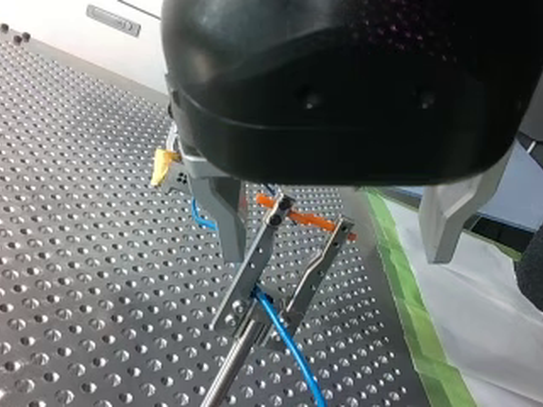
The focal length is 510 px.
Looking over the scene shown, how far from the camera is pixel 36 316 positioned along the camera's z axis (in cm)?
31.3

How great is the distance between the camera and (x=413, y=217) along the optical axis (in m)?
0.816

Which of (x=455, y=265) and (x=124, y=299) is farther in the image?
(x=455, y=265)

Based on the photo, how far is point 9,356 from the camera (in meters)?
0.279

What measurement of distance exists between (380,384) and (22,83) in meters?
0.503

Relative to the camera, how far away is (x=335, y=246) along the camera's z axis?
18.9cm

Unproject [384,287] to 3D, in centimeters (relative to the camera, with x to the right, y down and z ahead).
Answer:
(12.0, 8.9, 54.1)

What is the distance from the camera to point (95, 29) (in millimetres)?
1039

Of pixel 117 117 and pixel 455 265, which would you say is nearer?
pixel 117 117

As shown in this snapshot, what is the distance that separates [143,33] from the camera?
1.142 meters

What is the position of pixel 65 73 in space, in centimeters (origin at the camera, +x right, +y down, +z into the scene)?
(-26.6, -16.8, 69.1)

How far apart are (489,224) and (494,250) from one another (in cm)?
9.3

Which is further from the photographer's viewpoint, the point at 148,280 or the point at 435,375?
the point at 435,375

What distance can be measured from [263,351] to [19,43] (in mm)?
582

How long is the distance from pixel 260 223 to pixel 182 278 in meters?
0.162

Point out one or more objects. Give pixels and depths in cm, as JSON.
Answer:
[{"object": "clip", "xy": [253, 258], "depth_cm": 18.8}]

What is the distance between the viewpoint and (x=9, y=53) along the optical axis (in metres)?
0.673

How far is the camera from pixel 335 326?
43.6 cm
